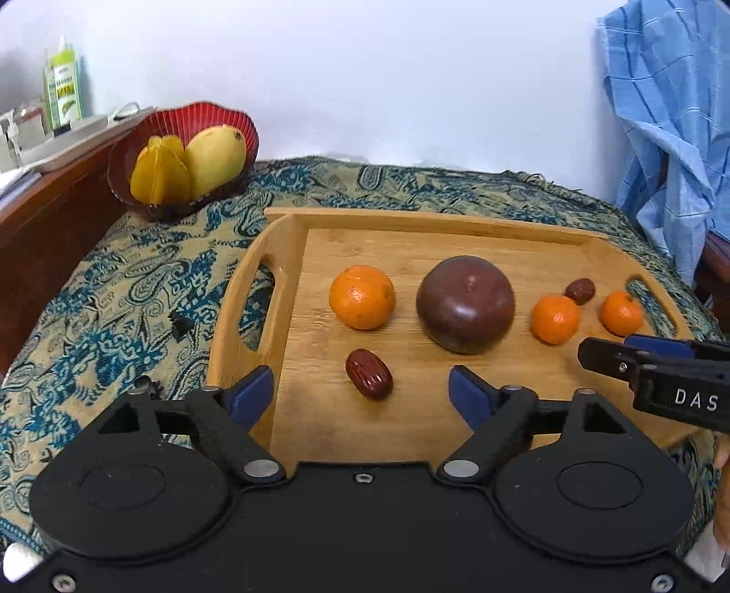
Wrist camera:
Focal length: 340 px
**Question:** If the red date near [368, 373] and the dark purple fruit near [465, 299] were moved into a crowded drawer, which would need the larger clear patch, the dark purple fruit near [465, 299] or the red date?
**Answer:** the dark purple fruit

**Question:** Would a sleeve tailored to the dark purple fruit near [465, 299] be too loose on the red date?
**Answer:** yes

